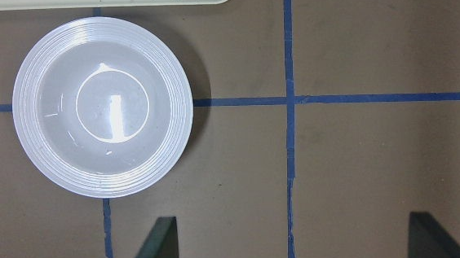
* **planar gripper move to the plate at [102, 96]:** Left by 22 cm, then up by 1 cm
* **end effector advance needed to reach the plate at [102, 96]:** 33 cm
